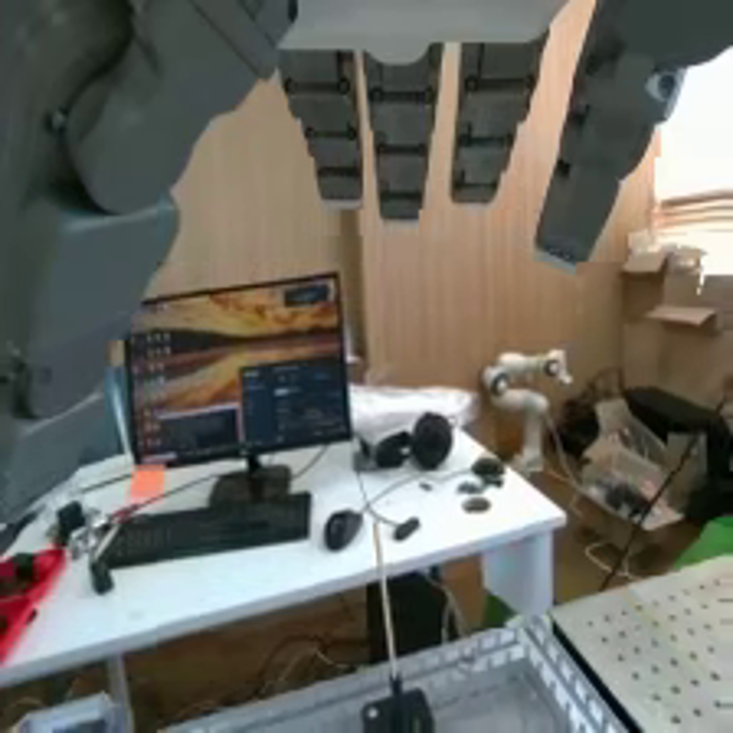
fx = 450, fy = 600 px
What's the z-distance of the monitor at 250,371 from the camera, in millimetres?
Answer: About 1117 mm
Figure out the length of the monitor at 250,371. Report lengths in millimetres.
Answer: About 532 mm
